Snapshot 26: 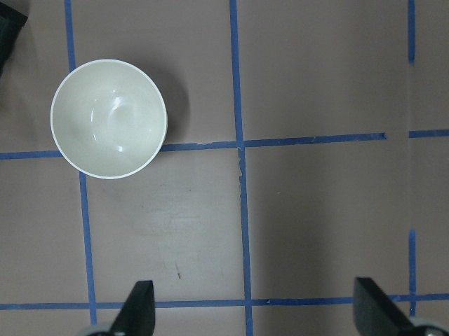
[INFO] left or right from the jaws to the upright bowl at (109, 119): left
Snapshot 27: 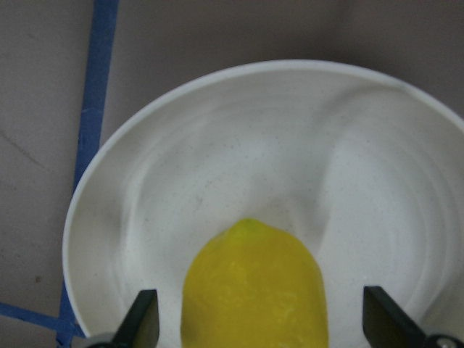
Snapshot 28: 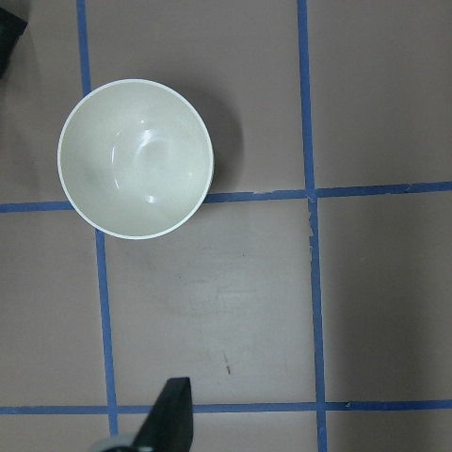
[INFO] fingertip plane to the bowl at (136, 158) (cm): 32.6
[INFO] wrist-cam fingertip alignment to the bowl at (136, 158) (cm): left by 17.9 / up by 9.9
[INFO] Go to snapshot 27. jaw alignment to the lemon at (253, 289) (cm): left by 0.5 / up by 2.3
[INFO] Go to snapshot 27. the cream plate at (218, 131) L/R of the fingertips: left
